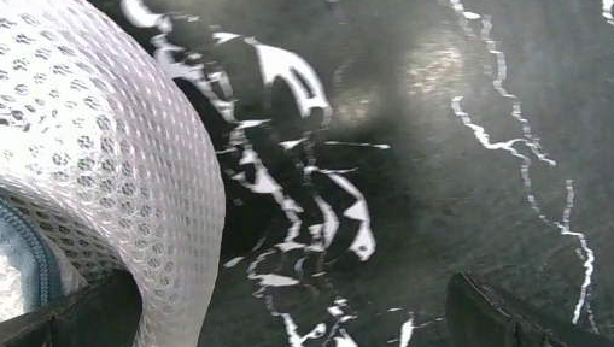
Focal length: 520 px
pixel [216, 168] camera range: 15.4 centimeters
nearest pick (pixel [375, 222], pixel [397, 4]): Pixel [397, 4]
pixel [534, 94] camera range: 16.2 centimeters
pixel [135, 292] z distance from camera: 14.2 centimeters
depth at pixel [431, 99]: 16.1 centimeters
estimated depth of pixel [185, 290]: 14.7 centimeters
